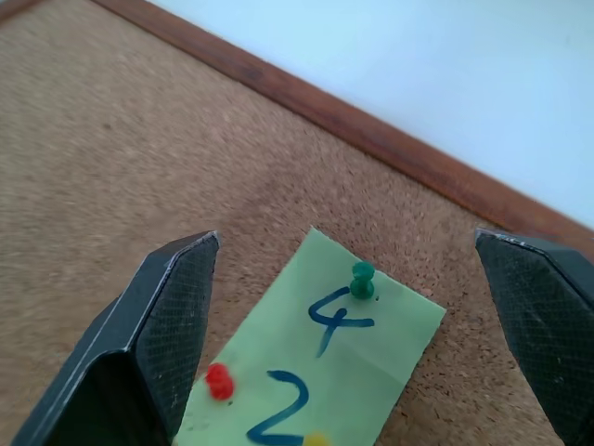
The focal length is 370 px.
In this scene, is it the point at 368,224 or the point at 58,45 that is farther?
the point at 58,45

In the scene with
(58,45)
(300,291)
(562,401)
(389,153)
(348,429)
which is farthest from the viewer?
(58,45)

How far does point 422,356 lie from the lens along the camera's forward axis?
0.369 ft

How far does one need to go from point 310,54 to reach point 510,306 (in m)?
0.162

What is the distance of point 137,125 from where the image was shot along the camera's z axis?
0.536ft

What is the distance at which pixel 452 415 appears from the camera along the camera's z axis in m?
0.105

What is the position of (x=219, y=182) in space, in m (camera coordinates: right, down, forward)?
(-0.029, -0.016, 0.147)

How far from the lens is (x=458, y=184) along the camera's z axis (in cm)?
14.2

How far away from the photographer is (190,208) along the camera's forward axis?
14.1cm

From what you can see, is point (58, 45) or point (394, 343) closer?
point (394, 343)

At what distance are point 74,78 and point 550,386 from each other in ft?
0.721

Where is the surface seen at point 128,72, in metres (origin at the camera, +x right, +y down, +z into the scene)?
(-0.082, -0.075, 0.181)

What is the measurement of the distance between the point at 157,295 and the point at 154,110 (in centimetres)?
12.6

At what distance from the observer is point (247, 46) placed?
201 millimetres

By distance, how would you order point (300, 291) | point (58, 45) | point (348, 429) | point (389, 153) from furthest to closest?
point (58, 45)
point (389, 153)
point (300, 291)
point (348, 429)

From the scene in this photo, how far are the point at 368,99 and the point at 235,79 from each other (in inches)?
2.57

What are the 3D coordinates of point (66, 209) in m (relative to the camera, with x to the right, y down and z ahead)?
(-0.089, -0.005, 0.142)

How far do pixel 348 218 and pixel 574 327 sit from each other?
0.081 m

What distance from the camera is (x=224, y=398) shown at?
4.21 inches

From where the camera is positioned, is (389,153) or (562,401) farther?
(389,153)

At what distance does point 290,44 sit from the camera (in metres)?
0.201

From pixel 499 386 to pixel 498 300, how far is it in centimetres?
3.5

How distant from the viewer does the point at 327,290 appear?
0.123 metres
